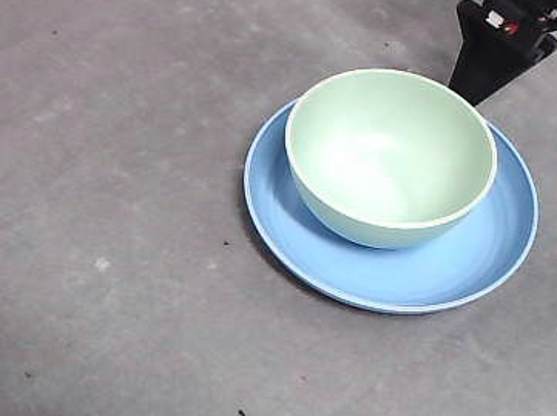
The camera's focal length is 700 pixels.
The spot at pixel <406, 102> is 1.5in above the tabletop.
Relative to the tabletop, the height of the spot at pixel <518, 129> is 0.0in.
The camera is 14.9in above the tabletop.
